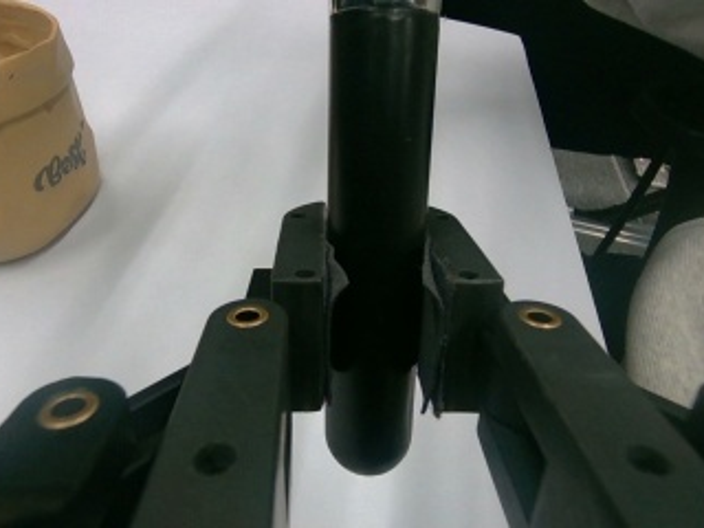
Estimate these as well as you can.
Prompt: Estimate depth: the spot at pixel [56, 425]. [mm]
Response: 54 millimetres

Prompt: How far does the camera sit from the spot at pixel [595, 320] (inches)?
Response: 8.6 inches

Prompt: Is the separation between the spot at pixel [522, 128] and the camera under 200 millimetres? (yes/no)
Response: no

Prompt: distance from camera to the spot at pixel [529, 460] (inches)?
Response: 2.6 inches

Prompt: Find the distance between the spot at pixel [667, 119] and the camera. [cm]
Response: 35.5 centimetres

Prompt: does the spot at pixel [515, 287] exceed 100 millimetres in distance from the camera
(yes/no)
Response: yes

